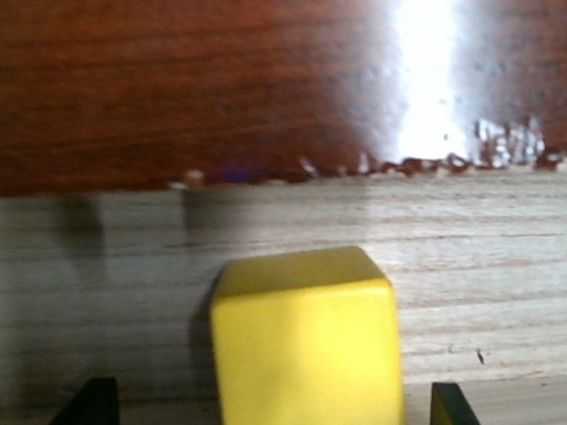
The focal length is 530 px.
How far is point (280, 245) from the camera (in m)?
0.190
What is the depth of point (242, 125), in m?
0.097
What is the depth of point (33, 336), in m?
0.185
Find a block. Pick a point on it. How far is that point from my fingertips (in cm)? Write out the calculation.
Where the fingertips would meet: at (279, 395), depth: about 16.4 cm
Block: at (306, 330), depth: about 14.5 cm
Forward = object depth - fingertip depth = 14.5 - 16.4 = -1.9 cm
Right of the fingertips: about 0.9 cm
Down from the fingertips: about -2.5 cm
Total distance = sqrt(forward^2 + right^2 + down^2) = sqrt((-1.9)^2 + 0.9^2 + (-2.5)^2) = 3.3 cm
